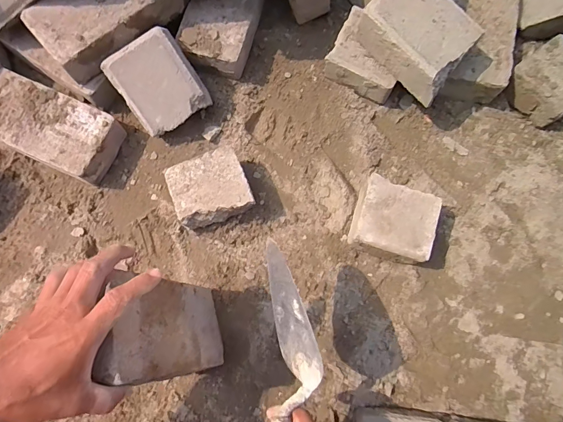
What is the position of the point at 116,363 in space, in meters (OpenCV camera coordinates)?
(-0.144, 0.134, 0.323)

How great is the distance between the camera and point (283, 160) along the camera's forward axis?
0.597 metres

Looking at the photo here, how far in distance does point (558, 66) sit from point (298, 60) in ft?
1.306

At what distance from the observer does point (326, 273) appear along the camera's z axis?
55.8cm

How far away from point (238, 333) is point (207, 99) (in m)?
0.352

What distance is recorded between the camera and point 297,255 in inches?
22.20

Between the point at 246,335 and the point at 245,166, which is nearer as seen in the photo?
the point at 246,335

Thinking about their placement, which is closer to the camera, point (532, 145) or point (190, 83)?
point (190, 83)

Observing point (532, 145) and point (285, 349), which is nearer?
point (285, 349)

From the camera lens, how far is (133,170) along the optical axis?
59.4 cm

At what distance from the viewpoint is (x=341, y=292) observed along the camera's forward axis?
1.811 feet

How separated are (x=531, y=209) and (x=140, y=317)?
0.572 meters

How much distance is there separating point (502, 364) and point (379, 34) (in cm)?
49.1

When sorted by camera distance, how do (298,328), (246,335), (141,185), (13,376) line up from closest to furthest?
(13,376) < (298,328) < (246,335) < (141,185)

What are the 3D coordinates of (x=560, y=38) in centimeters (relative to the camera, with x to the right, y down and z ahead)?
(43.2, -26.8, 58.7)

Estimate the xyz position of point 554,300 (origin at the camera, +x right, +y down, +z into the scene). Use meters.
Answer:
(0.395, 0.130, 0.548)

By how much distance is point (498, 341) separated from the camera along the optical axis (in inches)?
20.82

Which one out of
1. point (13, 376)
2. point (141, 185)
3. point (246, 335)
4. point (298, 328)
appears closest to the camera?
point (13, 376)

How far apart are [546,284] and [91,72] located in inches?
29.25

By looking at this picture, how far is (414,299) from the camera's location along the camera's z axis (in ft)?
1.797

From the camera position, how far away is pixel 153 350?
1.219ft

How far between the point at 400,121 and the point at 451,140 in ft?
0.282

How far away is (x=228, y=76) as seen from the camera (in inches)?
24.79
